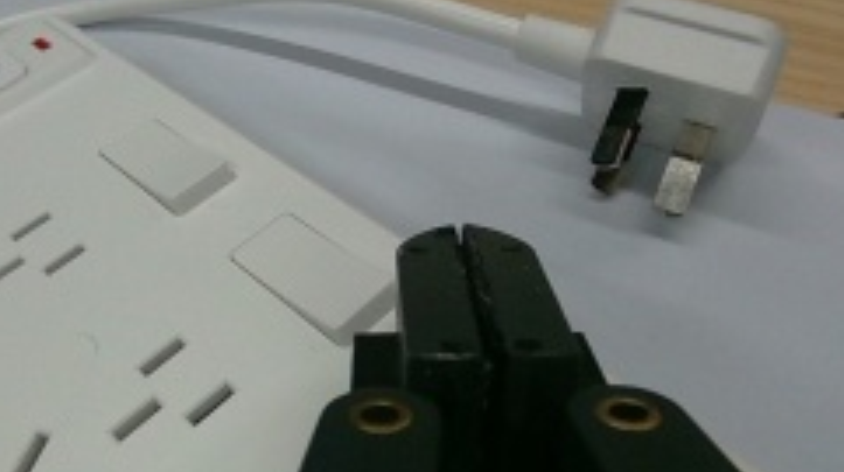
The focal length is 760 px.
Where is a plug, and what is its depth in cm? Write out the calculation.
Position in the image: (677, 64)
Edge pixels: (515, 50), (754, 129)
Size in pixels = sqrt((754 - 515)^2 + (129 - 50)^2) = 252 px
Real size: about 5.2 cm
Distance from the camera = focal length * real size / size in pixels = 760 * 5.2 / 252 = 15.7 cm
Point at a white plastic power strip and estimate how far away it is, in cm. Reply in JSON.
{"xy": [68, 288], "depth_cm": 13.0}
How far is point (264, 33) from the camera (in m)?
0.223
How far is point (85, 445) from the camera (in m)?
0.109
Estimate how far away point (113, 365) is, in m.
0.118
